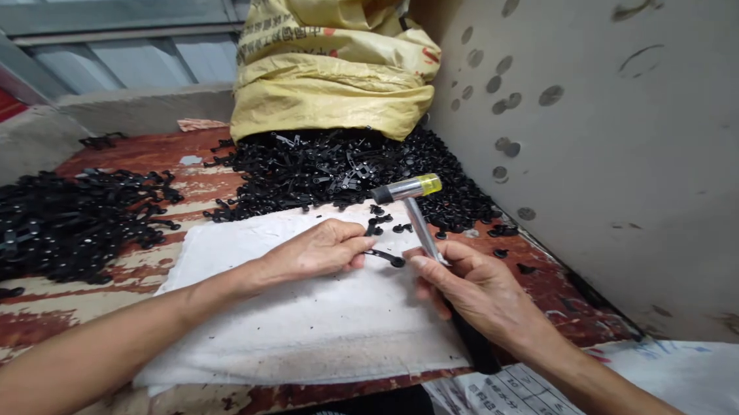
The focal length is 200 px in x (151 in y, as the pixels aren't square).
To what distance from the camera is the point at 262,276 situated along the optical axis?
13.9 cm

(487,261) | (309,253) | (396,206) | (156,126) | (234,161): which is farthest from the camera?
(156,126)

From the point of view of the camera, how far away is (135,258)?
256mm

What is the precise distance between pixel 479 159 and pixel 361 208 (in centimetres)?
23.9

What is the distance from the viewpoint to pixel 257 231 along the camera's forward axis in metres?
0.286

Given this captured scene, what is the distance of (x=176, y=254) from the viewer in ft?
0.885

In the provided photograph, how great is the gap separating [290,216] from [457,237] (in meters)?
0.263

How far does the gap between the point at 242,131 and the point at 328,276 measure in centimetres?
41.7

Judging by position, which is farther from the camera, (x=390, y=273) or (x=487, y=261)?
(x=390, y=273)

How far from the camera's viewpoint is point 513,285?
0.548ft

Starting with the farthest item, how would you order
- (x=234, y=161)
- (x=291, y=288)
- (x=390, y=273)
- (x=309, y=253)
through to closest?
1. (x=234, y=161)
2. (x=390, y=273)
3. (x=291, y=288)
4. (x=309, y=253)

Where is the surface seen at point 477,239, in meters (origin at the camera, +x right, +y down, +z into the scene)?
(0.158, 0.065, 0.330)

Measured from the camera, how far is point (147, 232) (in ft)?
0.879

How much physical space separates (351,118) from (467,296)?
14.54 inches

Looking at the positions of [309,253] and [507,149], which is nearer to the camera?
[309,253]

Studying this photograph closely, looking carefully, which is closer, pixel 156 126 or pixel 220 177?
pixel 220 177

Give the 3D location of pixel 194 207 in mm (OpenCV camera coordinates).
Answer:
(-329, -2, 339)

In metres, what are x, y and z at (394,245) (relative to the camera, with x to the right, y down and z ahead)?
(0.034, 0.071, 0.287)

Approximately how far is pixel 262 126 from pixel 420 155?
32.8cm

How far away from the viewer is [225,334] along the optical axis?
18.4cm

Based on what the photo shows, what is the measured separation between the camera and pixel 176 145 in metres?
0.506

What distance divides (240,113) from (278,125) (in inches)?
5.01

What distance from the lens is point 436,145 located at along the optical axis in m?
0.470
